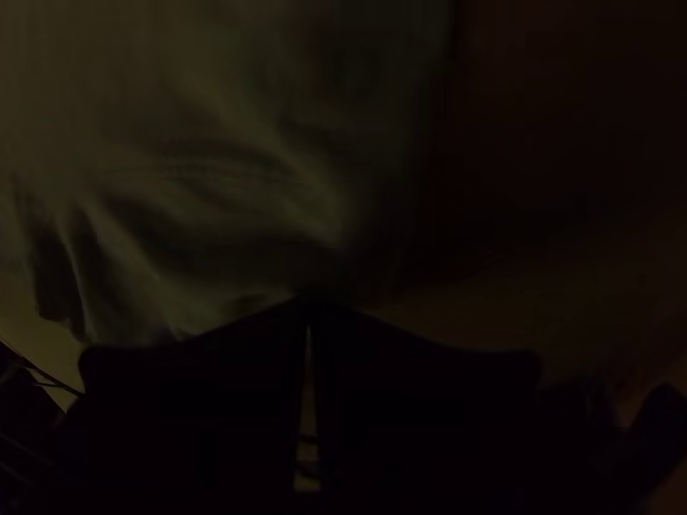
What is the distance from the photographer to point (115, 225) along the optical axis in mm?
93

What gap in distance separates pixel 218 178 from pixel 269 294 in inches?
1.51

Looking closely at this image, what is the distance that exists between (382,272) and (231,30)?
0.080m

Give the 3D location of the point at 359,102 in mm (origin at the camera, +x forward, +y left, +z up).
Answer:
(71, -4, 36)

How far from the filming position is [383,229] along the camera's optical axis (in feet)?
0.291

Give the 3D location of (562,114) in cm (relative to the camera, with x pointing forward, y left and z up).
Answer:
(7.0, -6.2, 3.7)

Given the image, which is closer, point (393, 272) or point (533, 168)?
point (533, 168)

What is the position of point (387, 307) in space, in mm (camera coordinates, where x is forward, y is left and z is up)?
(106, -15, -17)

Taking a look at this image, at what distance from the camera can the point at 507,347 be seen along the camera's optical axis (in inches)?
4.68

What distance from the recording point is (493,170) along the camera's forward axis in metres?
0.082

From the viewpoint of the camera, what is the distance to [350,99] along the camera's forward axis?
69mm

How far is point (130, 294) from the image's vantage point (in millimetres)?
115

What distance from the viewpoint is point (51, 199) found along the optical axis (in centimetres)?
10.8

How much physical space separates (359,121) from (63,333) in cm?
25.6

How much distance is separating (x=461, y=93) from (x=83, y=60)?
12.5cm

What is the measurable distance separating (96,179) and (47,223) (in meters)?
0.056

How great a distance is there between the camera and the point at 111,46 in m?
0.070

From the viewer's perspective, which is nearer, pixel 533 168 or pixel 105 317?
pixel 533 168

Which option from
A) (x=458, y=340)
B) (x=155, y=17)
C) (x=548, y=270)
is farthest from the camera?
(x=458, y=340)

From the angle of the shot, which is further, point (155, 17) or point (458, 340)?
point (458, 340)

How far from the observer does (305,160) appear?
0.073 meters

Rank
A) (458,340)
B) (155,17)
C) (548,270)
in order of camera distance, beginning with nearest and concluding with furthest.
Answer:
(155,17) < (548,270) < (458,340)

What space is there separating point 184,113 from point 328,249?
59mm
